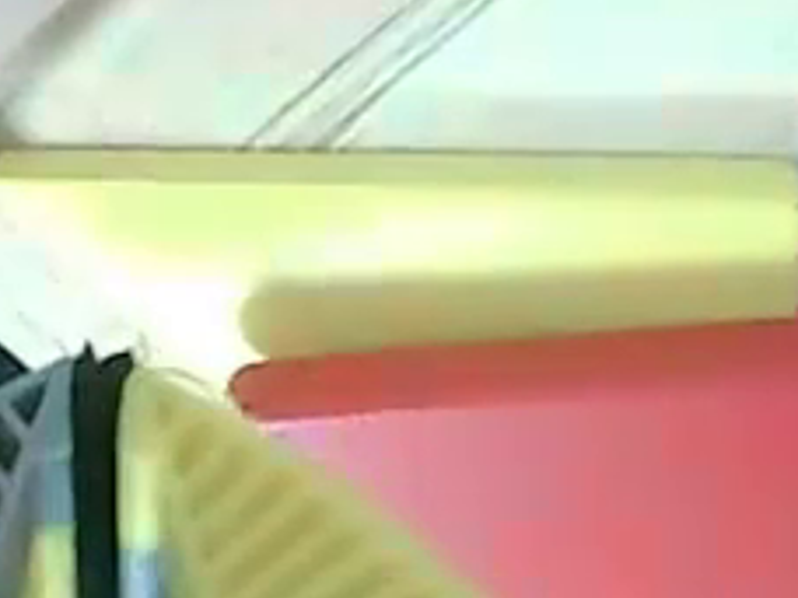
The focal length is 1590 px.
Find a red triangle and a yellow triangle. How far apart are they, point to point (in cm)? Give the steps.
Red triangle: at (792, 533), depth ~ 13.1 cm
Yellow triangle: at (239, 257), depth ~ 13.9 cm
Difference across the image ~ 5.0 cm
Depth difference = 13.9 - 13.1 = 0.8 cm
Total distance = sqrt(difference across the image**2 + depth difference**2) = sqrt(5.0**2 + 0.8**2) = 5.1 cm
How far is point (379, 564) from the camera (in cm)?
10.3
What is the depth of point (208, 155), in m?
0.138
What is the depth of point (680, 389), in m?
0.128
